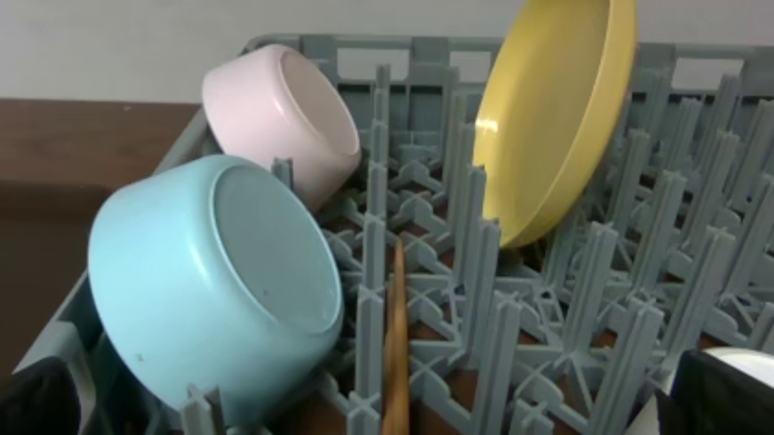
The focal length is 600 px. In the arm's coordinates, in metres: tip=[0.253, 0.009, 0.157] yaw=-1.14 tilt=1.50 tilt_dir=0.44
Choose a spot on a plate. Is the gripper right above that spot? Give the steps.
Plate: pixel (551, 89)
Spot straight below the gripper: below the image
Gap right in the image ~ 0.116 m
Gap up in the image ~ 0.292 m
Image right, in the arm's axes = (cos(yaw), sin(yaw)) = (cos(-1.14), sin(-1.14)) = (0.418, -0.909)
Image up, in the arm's axes = (-sin(yaw), cos(yaw)) = (0.909, 0.418)
Move = gap right * image right + gap up * image up = 0.116 * (0.418, -0.909) + 0.292 * (0.909, 0.418) = (0.314, 0.017) m
New position = tip + move = (0.253, 0.009) + (0.314, 0.017) = (0.567, 0.026) m
Length of the move = sqrt(0.314**2 + 0.017**2) = 0.314 m
Lined up (within 0.02 m)? 0.314 >= 0.02, so no
